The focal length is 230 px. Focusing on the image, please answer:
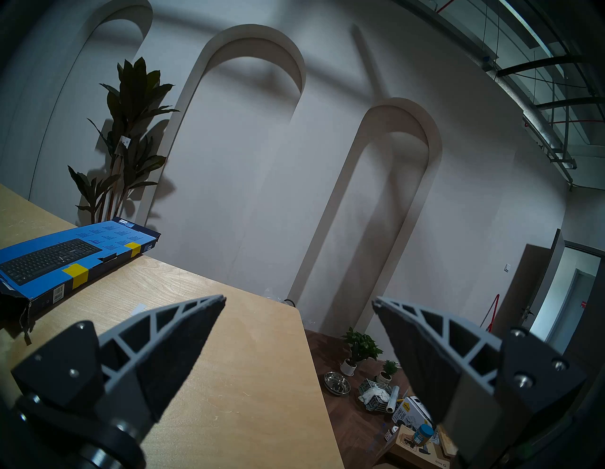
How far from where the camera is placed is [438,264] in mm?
2025

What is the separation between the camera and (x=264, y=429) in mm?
279

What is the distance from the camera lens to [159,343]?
2.76 inches

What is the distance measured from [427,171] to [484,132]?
0.710 meters

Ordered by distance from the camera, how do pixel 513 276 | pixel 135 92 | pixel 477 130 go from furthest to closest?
1. pixel 513 276
2. pixel 477 130
3. pixel 135 92

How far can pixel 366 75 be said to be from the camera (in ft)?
5.418

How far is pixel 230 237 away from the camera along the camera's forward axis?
1.909 meters

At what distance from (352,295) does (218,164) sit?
1.664 meters

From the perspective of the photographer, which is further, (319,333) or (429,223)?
(319,333)

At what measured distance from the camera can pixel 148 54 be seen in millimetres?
1383

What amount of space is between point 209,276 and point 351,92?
188.1 cm

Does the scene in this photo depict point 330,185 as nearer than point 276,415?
No

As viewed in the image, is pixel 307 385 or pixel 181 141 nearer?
pixel 307 385

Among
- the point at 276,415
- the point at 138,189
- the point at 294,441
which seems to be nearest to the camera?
the point at 294,441

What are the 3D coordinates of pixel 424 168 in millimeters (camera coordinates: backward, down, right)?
(-2058, -615, 1173)

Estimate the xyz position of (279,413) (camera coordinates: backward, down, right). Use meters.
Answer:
(-0.317, 0.268, -0.029)

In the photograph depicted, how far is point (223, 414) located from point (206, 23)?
220.6 centimetres

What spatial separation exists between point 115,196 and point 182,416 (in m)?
1.757

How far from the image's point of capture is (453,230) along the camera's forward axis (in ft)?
6.540

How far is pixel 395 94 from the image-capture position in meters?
1.709

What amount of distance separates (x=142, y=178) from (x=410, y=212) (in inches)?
87.01

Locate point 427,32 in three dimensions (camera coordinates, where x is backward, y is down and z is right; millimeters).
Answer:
(-1652, -1788, 1137)

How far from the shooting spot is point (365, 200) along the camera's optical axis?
2029 mm
